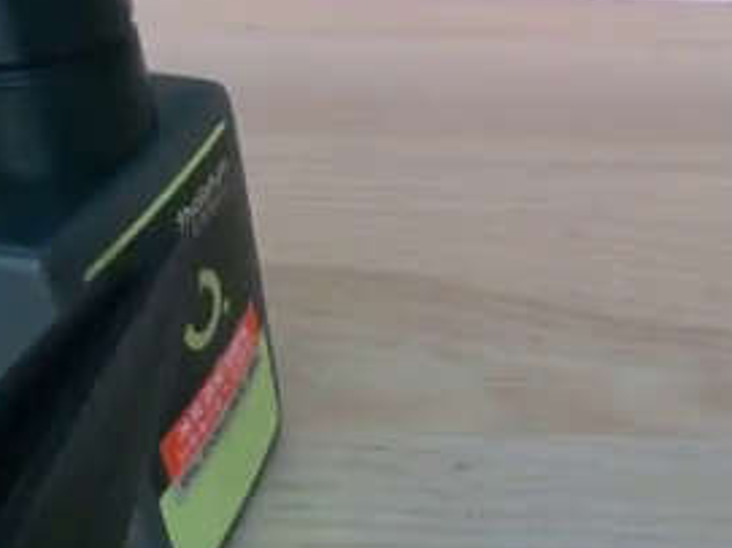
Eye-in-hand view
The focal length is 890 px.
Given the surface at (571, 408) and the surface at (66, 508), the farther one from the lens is the surface at (571, 408).
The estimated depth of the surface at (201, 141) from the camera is 154 millimeters.
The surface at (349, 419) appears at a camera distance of 213 millimeters.
